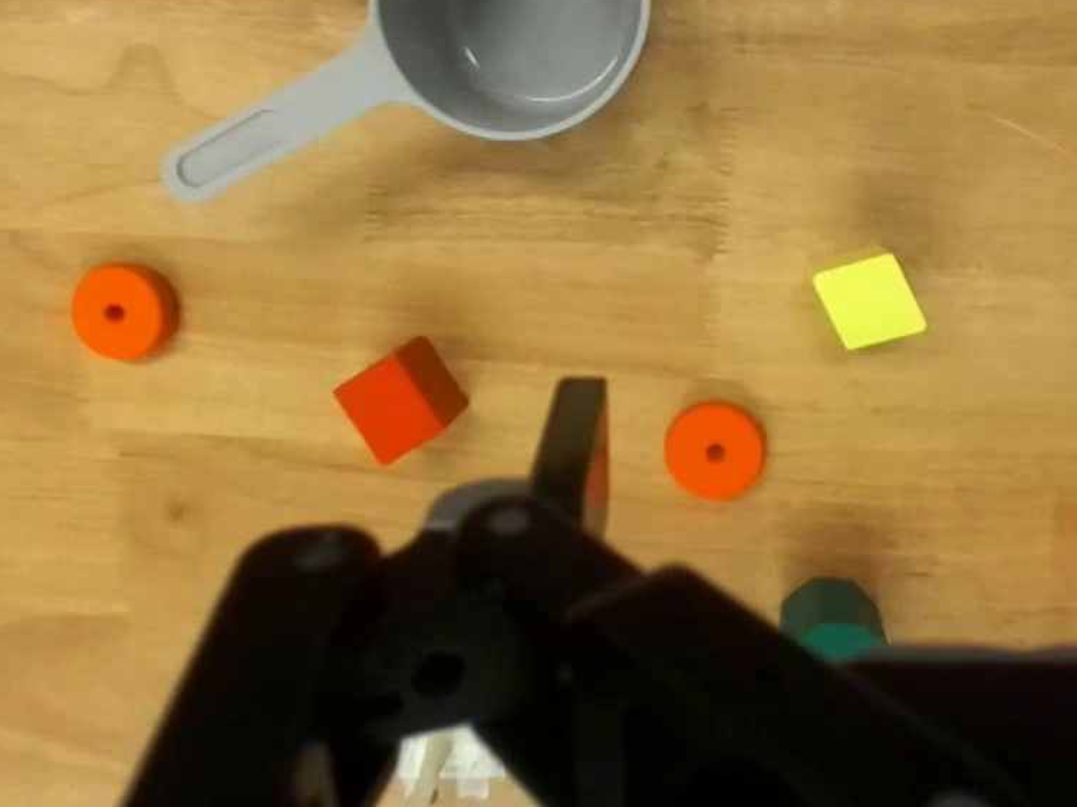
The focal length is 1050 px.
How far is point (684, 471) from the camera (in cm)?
38.8
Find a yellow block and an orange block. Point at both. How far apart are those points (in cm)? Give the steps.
Yellow block: at (872, 303), depth ≈ 35.0 cm
Orange block: at (392, 404), depth ≈ 36.6 cm
Gap across the image ≈ 16.8 cm
Depth gap = 36.6 − 35.0 = 1.6 cm
Total distance = √(gap across the image² + depth gap²) = √(16.8² + 1.6²) = 16.9 cm
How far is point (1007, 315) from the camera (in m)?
0.38
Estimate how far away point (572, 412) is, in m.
0.14
